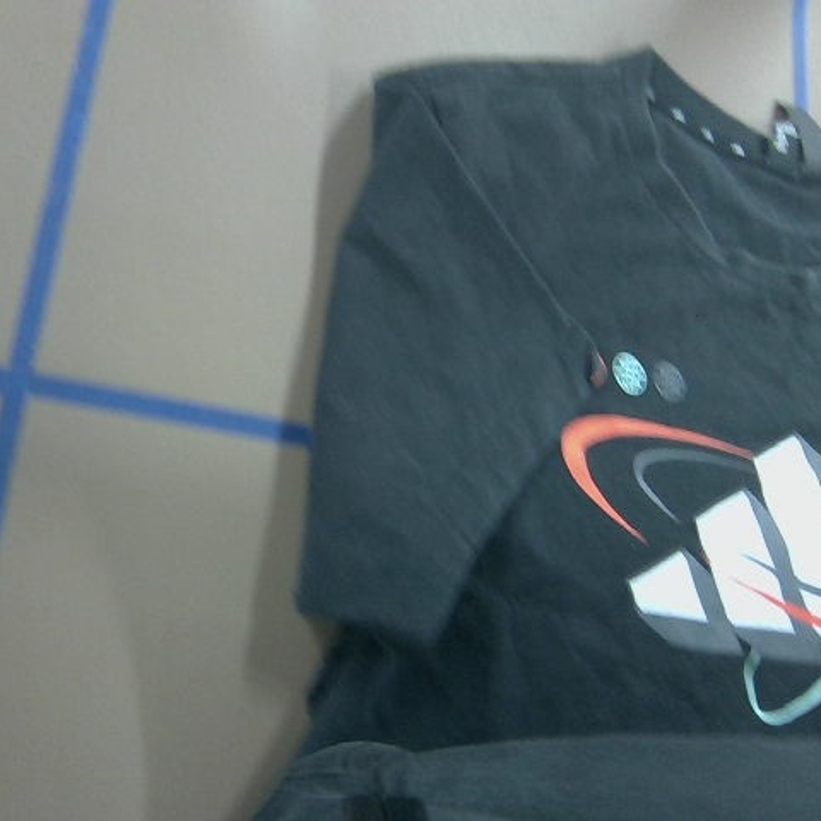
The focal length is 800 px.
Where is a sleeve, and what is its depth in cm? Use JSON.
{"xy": [454, 368], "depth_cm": 35.6}
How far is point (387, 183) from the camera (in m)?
0.374
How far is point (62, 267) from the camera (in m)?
0.332
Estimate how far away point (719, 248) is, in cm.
42.3
